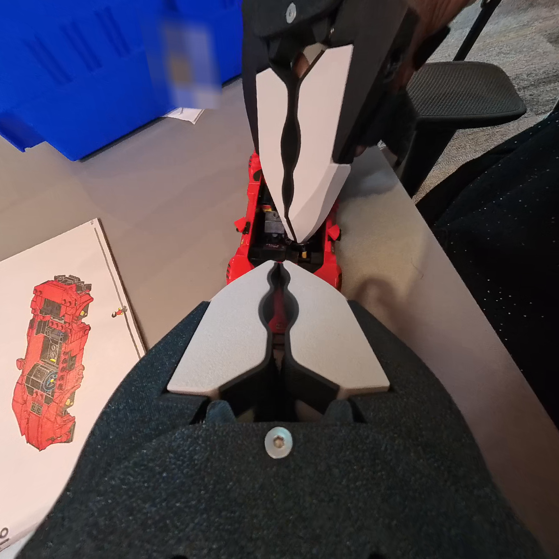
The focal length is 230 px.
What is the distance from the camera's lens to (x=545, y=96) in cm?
118.2

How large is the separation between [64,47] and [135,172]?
0.08 m

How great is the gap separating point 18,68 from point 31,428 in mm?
223

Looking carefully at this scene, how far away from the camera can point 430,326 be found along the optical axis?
157 millimetres

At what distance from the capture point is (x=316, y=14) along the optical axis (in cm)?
9.2

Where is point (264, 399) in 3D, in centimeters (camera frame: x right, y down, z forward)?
(-0.9, 7.3, 14.4)

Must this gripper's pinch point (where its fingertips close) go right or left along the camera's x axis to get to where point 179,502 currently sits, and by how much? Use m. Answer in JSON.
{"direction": "left", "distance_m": 0.018}

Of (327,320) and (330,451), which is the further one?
(327,320)

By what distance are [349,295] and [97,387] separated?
17.5cm

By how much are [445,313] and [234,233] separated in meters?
0.16

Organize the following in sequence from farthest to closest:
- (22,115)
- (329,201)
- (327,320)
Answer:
(22,115) → (329,201) → (327,320)

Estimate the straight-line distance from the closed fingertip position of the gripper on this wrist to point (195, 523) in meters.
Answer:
0.12

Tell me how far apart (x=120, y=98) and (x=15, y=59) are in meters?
0.06

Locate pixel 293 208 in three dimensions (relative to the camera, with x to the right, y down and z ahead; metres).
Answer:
(0.008, -0.041, 0.135)

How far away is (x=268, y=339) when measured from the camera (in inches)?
3.11

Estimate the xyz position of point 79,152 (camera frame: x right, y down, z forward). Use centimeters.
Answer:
(-17.4, -11.1, 20.4)

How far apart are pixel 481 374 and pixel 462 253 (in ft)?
0.29

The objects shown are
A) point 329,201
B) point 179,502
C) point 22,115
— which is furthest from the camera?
point 22,115

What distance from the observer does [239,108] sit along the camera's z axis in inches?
9.08

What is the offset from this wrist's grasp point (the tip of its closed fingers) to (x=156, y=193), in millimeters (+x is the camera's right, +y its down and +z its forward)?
(-104, -64, 55)

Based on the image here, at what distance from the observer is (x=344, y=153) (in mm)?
106

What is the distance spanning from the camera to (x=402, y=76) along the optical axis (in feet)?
0.33

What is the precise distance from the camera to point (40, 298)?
6.73 inches

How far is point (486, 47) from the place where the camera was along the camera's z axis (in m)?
1.33

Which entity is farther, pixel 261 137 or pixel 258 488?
pixel 261 137

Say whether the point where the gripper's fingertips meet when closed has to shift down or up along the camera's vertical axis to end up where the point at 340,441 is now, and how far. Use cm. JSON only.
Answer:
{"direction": "down", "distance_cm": 4.3}

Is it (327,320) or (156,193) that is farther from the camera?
(156,193)
